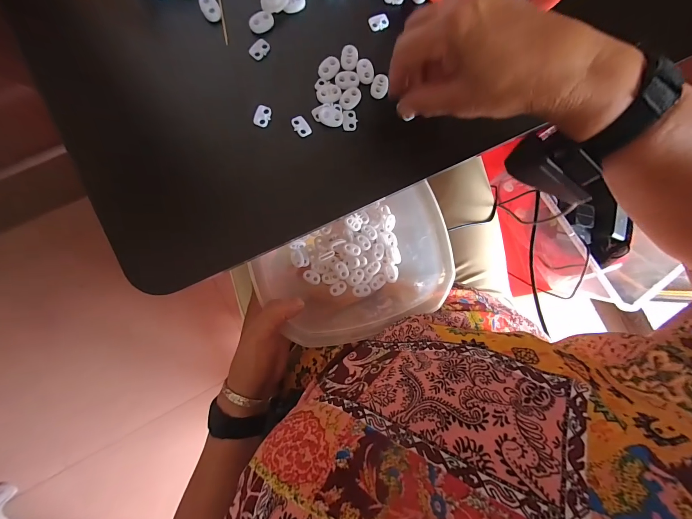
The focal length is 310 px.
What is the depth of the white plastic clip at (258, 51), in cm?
27.5
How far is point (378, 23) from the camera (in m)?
0.29
